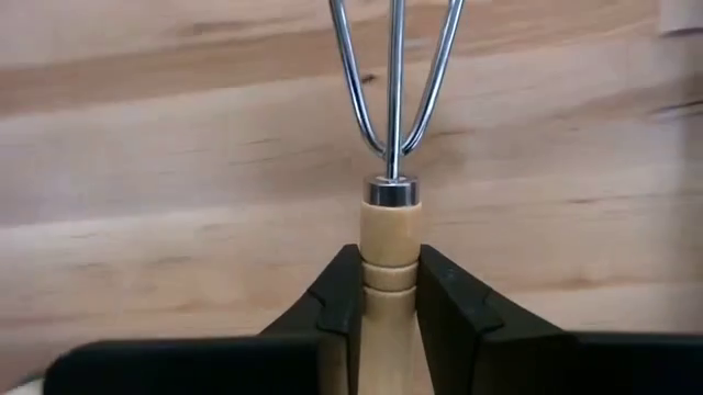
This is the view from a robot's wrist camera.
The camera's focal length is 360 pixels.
In this image, the depth of the spot at pixel (135,274) is roughly sixteen centimetres.
Seen from the camera, the spot at pixel (493,309) lies at a depth of seven centimetres.
Comparing the spot at pixel (256,338) and the spot at pixel (47,225), the more distant object is the spot at pixel (47,225).
The range from the camera to the spot at pixel (269,354) is three centimetres.
The spot at pixel (385,216) lies at roughly nine centimetres from the camera.
The range from the camera to the spot at pixel (436,134) is thirteen centimetres.
